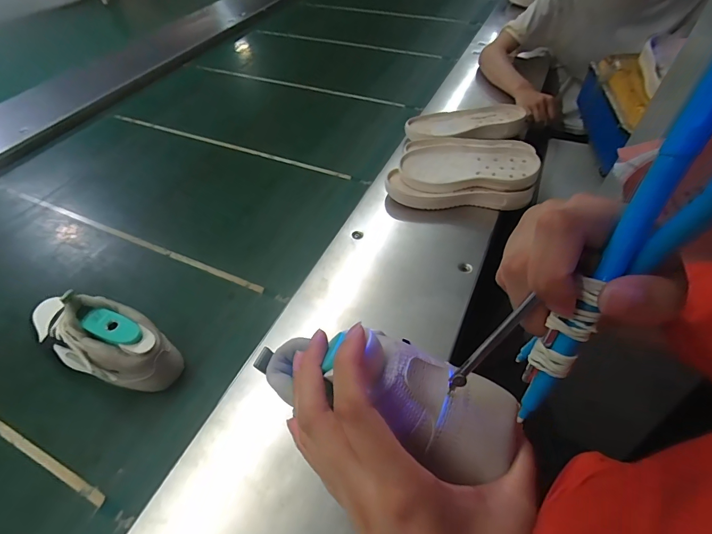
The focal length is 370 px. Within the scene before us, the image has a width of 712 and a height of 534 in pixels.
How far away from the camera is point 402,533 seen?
0.519 feet

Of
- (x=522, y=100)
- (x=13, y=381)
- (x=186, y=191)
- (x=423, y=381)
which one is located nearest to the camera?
(x=423, y=381)

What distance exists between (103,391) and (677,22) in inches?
54.64

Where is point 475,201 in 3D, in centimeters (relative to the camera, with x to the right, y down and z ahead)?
(20.3, -11.1, 63.3)

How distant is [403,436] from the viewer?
0.190 m

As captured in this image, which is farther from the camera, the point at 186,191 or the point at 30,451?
the point at 186,191

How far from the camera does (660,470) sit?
0.277 m

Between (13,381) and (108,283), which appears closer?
(13,381)

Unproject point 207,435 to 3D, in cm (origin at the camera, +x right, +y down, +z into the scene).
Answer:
(-16.8, 19.2, 42.4)

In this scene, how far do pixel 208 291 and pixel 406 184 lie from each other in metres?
0.369

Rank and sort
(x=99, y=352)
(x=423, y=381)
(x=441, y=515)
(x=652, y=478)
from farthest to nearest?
(x=99, y=352) → (x=652, y=478) → (x=423, y=381) → (x=441, y=515)

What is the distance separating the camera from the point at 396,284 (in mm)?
549

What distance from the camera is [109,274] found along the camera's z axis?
61.6cm

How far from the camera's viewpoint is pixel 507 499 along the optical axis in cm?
17.8

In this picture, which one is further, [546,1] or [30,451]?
[546,1]

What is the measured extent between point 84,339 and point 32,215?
46.4 cm

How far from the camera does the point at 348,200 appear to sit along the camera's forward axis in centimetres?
73.6

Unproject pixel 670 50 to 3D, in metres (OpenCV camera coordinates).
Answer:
(0.537, -0.371, 0.638)

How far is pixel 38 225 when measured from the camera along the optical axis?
698mm

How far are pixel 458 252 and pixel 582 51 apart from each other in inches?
31.26

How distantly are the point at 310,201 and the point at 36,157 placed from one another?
60.8cm

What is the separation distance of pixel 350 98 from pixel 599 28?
1.977 feet

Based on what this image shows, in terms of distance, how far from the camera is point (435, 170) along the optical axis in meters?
0.642
